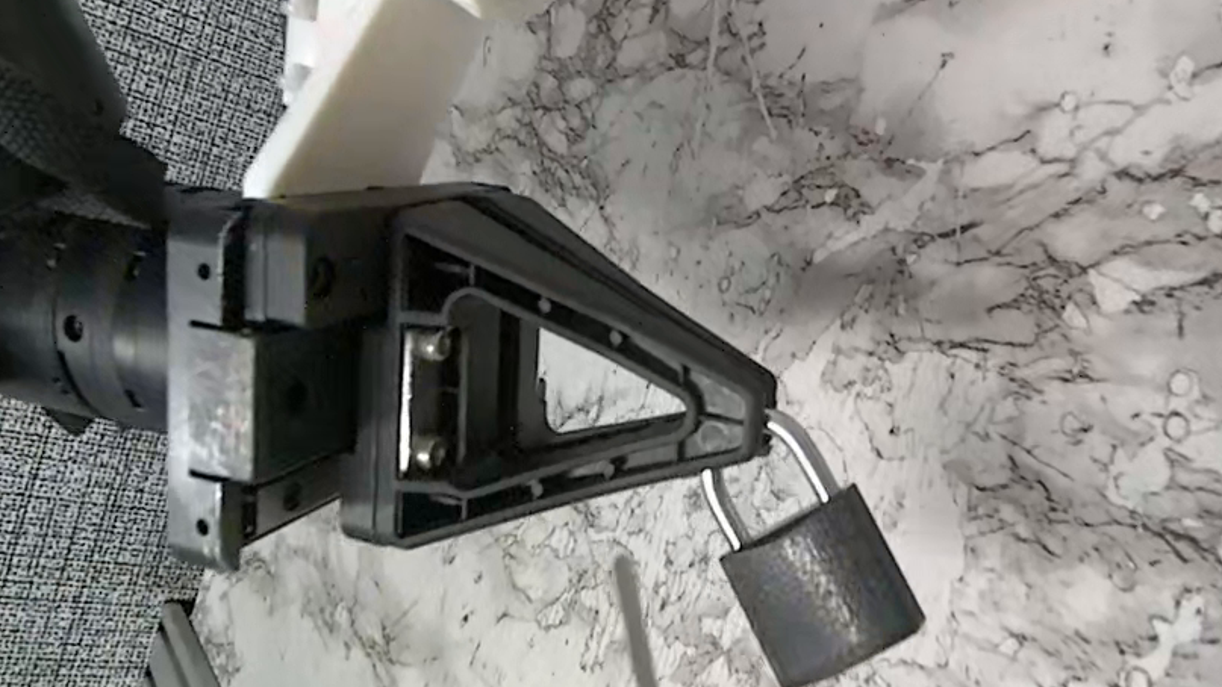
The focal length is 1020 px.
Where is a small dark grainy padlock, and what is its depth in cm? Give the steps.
Location: (824, 601)
Opposite edges: (729, 583), (870, 509)
Size in pixels = sqrt((870 - 729)^2 + (583 - 509)^2) = 159 px
Real size: about 3.1 cm
Distance = focal length * real size / size in pixels = 1020 * 3.1 / 159 = 19.9 cm
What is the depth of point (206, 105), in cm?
69.3
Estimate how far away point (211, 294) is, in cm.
18.0
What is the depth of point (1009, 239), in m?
0.24
